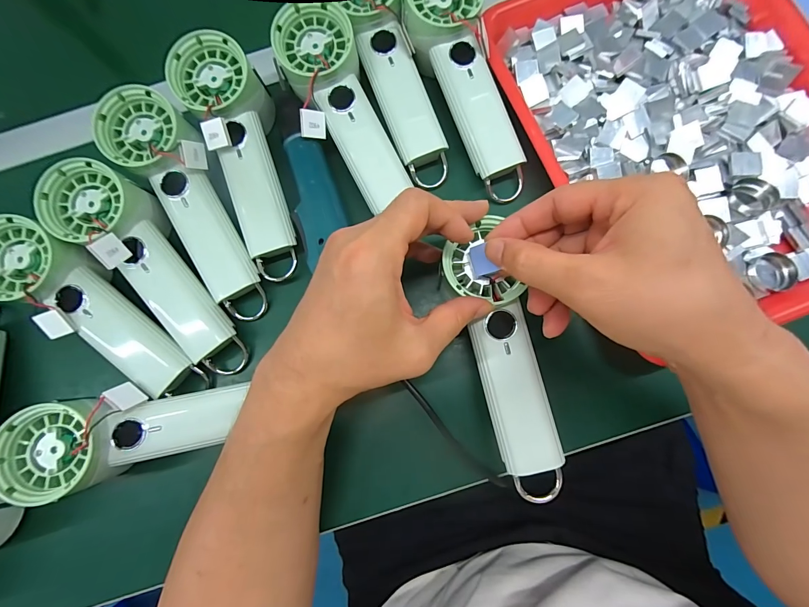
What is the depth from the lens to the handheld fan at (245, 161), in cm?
29.5
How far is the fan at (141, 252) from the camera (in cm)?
27.2
